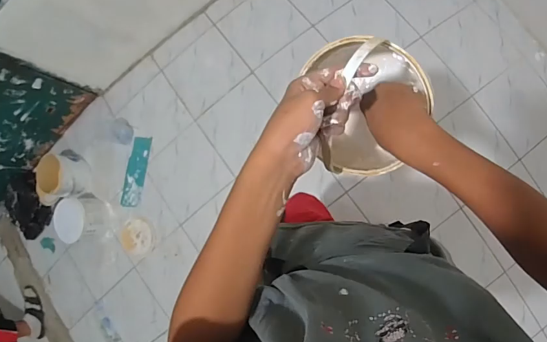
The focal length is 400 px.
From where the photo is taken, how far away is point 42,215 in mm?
1787

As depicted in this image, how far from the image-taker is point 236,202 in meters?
0.37

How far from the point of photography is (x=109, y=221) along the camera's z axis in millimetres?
1669

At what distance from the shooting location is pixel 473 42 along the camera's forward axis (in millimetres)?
1326

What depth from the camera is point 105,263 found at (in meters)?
1.67

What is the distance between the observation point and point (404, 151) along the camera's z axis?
393 millimetres

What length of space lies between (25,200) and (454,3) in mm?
2127

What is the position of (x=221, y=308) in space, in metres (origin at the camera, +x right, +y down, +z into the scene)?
(-0.051, 0.128, 0.361)

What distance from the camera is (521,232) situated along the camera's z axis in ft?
1.04

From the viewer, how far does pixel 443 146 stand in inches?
14.46

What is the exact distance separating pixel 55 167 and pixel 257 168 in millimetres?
1572

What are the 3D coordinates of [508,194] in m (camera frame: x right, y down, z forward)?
(0.219, 0.018, 0.327)

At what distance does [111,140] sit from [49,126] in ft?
1.17

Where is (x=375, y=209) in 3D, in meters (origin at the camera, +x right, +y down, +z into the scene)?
(0.380, 0.141, 1.452)

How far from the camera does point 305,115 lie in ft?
1.17
